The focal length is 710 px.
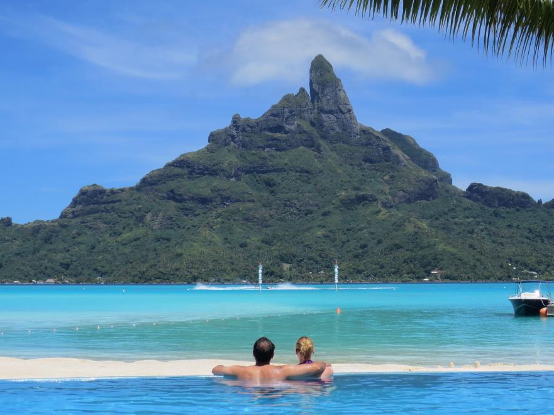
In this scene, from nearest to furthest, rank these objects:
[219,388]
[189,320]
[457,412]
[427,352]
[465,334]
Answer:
[457,412], [219,388], [427,352], [465,334], [189,320]

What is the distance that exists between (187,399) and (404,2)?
29.1ft

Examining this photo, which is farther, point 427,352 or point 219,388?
point 427,352

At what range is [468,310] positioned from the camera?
6963cm

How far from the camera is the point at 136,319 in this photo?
54437 millimetres

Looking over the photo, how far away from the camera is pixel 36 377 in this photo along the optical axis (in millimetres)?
16392

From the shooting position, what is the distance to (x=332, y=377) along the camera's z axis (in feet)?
51.9

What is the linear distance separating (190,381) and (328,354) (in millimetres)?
12375

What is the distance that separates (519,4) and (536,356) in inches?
841

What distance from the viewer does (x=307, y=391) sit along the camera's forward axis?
14003 millimetres

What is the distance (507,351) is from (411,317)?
94.4 feet

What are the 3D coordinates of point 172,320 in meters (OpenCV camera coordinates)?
(-7.79, 8.47, 52.92)

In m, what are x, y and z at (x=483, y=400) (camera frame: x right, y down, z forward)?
(3.93, 3.68, 13.48)

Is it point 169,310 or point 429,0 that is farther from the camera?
point 169,310

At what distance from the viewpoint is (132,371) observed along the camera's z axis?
18257mm

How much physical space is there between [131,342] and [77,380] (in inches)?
692

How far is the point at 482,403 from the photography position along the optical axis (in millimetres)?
13237

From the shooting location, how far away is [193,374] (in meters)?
17.1

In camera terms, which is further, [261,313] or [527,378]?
[261,313]

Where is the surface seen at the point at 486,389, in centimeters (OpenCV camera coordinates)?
(436, 379, 1472)

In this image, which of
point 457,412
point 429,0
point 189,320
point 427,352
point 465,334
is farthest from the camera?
point 189,320

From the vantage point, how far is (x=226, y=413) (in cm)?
1227

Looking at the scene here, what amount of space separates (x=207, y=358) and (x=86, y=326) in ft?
74.4
